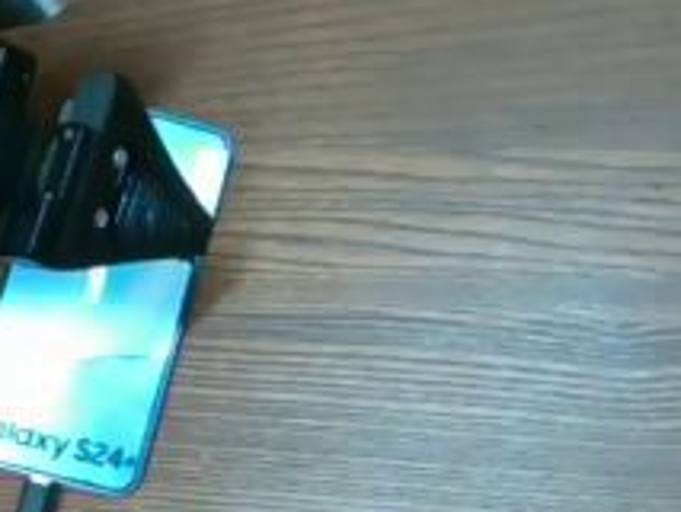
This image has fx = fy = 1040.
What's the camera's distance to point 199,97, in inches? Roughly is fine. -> It's roughly 18 in from the lens.
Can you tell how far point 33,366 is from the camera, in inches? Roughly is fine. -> 17 in.
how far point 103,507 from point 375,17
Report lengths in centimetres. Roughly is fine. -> roughly 24 cm
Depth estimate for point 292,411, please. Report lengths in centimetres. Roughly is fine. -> Roughly 42 cm from the viewpoint.
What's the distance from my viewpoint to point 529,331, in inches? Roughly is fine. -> Maybe 16 in.
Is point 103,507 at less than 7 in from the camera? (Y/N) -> N
